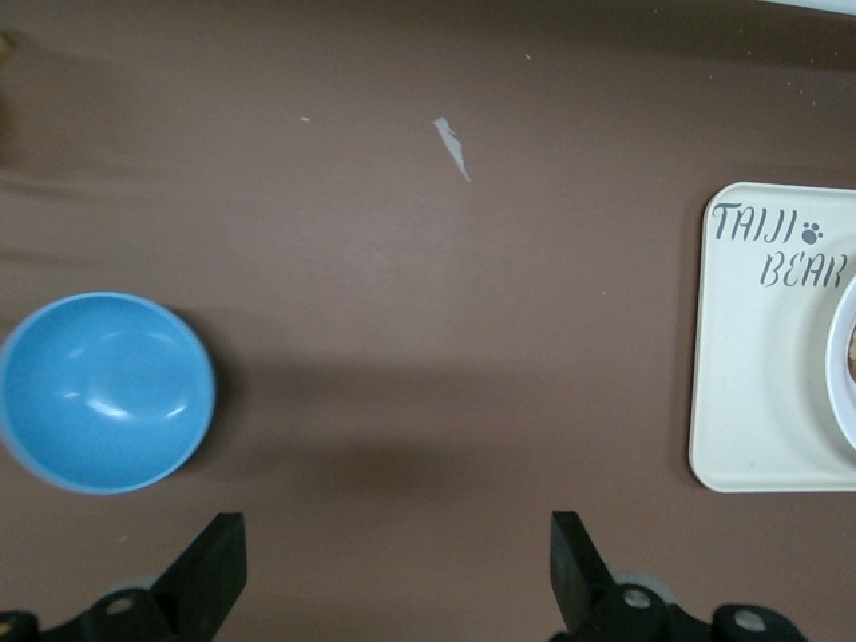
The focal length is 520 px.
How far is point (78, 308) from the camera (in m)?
0.345
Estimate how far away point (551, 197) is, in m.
0.425
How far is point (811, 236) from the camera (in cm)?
45.1
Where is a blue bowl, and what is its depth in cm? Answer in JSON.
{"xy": [109, 377], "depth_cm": 37.7}
